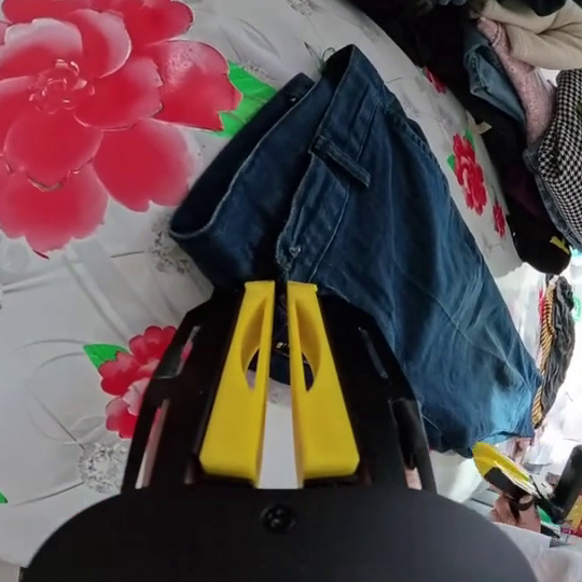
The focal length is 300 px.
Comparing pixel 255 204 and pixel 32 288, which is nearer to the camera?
pixel 32 288

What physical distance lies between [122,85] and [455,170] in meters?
0.469

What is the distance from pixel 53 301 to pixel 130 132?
10.9cm

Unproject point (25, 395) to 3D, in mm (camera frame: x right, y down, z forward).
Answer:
(-144, 58, 120)

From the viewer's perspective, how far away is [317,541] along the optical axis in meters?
0.043

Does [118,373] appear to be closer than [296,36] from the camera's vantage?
Yes

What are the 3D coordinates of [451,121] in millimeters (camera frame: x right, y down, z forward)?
(277, -289, 428)

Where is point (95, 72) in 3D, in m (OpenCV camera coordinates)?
(-0.122, -0.136, 0.134)

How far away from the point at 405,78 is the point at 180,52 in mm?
331

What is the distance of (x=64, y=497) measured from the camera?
12.3 centimetres

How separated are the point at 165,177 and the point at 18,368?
0.141m

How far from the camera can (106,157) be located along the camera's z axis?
146 millimetres

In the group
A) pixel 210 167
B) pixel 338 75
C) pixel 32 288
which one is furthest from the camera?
pixel 338 75

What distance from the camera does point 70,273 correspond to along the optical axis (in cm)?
13.9

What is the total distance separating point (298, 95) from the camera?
0.231 m

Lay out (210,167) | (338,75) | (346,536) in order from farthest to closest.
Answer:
1. (338,75)
2. (210,167)
3. (346,536)

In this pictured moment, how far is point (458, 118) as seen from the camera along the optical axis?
1.485 feet

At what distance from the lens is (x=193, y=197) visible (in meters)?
0.180

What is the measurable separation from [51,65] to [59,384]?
19.2cm

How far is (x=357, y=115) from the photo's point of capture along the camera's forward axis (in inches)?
10.21

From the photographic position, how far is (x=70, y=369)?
13.7 cm

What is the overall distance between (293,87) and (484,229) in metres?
0.458

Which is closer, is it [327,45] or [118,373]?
[118,373]
